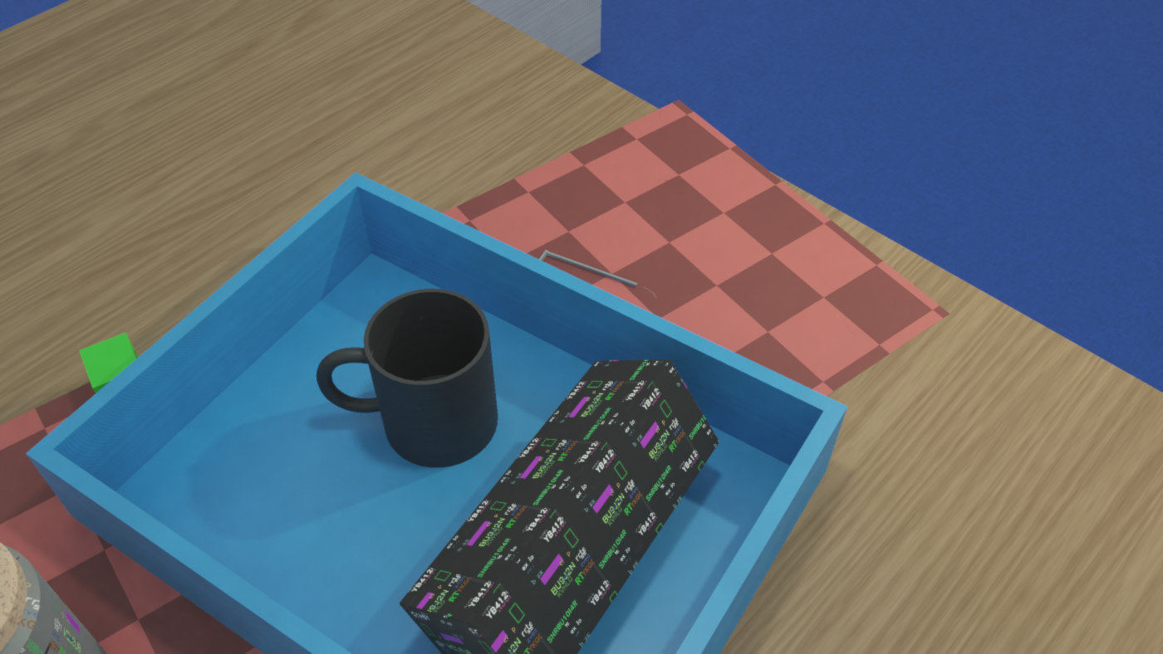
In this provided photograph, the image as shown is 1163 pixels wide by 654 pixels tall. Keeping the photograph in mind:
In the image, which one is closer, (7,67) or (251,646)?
(251,646)

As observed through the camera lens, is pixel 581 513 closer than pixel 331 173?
Yes

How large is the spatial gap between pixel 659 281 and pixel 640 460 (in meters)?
0.229

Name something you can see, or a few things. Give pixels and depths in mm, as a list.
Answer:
- hex key (587, 268): 827 mm
- box (567, 517): 583 mm

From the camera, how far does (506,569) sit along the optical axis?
21.92 inches

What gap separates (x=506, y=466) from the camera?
0.709 metres

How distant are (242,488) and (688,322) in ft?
1.114

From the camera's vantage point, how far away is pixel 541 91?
0.976 m

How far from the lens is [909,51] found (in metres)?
2.454

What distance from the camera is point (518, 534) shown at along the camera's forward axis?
578mm

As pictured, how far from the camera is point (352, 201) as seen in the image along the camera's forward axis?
0.785 meters

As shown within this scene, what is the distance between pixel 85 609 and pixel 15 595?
6.26 inches

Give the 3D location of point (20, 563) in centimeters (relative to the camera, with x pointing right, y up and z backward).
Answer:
(-28.1, -11.8, -52.5)

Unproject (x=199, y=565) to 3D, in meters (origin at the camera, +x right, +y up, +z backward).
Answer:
(-0.212, -0.132, -0.582)

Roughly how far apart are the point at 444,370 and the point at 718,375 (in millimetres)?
198

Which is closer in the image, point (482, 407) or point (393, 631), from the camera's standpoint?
point (393, 631)

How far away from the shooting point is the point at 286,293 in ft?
2.504

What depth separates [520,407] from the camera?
740mm
